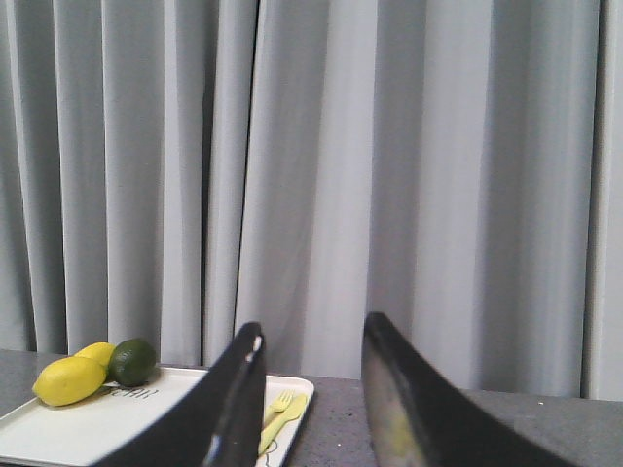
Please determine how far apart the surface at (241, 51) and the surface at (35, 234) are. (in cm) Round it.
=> 50 cm
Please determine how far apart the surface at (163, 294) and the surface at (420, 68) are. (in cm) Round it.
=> 57 cm
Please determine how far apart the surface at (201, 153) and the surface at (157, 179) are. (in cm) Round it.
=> 10 cm
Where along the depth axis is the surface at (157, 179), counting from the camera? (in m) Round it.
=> 0.85 m
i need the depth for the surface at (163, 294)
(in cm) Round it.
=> 85 cm
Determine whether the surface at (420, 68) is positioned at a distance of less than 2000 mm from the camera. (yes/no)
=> yes
